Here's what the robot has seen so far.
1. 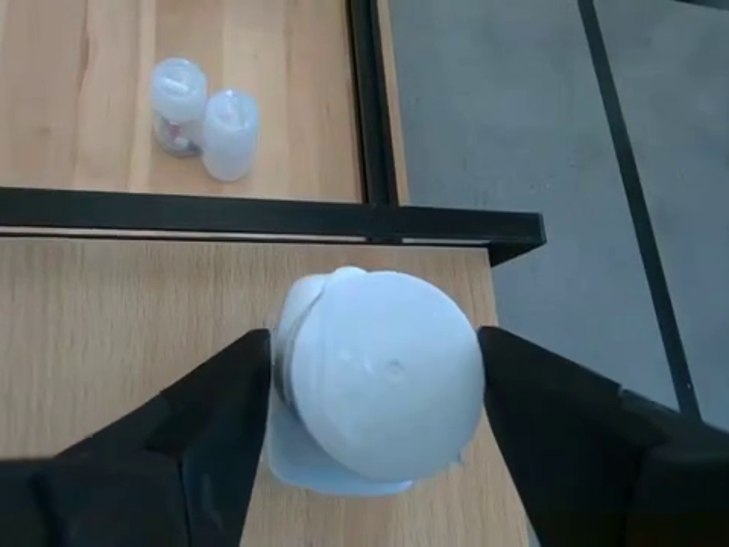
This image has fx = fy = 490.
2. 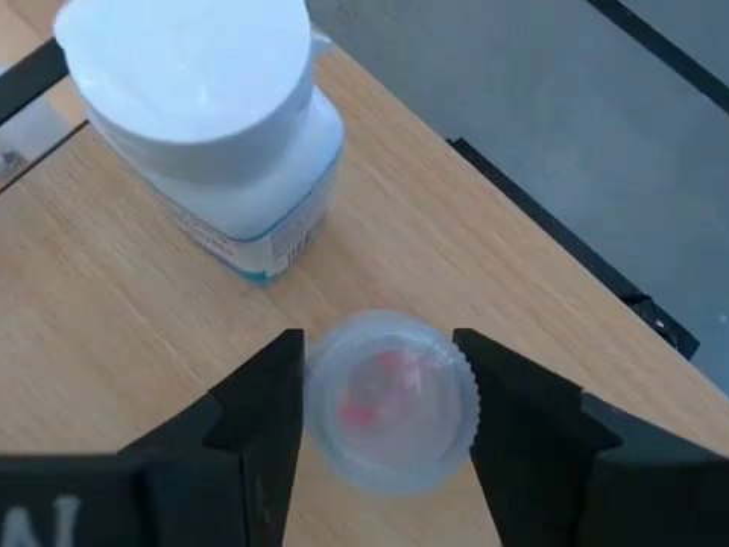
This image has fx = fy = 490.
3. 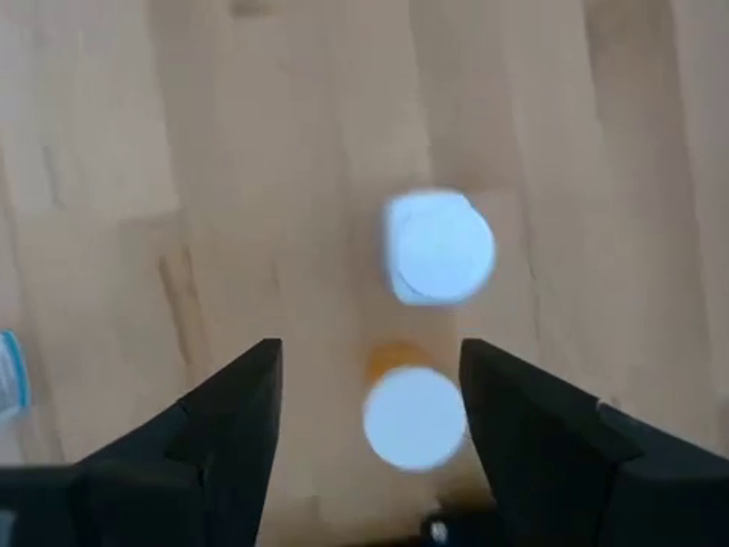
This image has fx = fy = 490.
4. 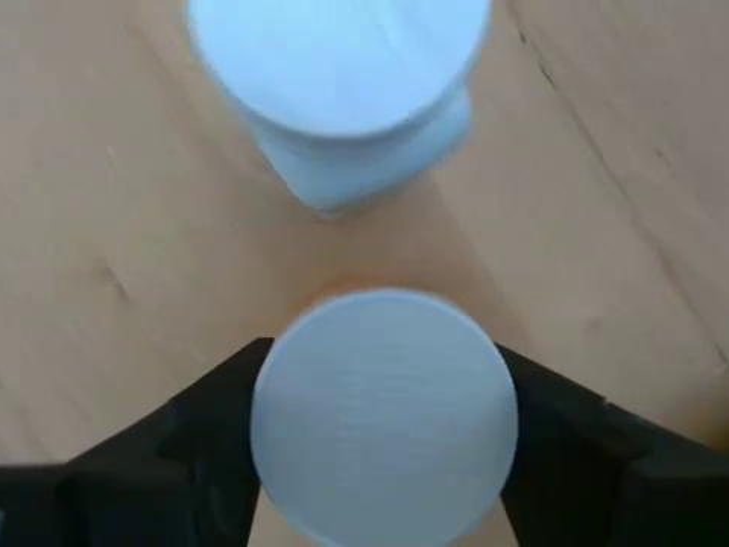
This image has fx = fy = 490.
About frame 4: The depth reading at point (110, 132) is 13.8 cm.
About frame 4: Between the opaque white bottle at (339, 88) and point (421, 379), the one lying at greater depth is point (421, 379).
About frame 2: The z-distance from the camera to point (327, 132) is 9.8 cm.
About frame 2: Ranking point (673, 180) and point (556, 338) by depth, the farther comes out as point (673, 180).
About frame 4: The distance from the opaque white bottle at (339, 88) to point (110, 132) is 11.0 cm.
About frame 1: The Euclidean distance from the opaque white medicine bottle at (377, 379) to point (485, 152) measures 148.6 cm.
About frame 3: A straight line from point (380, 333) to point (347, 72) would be 14.6 cm long.
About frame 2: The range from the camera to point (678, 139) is 135.1 cm.
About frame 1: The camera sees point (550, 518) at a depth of 8.4 cm.
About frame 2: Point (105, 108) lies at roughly 6.9 cm from the camera.
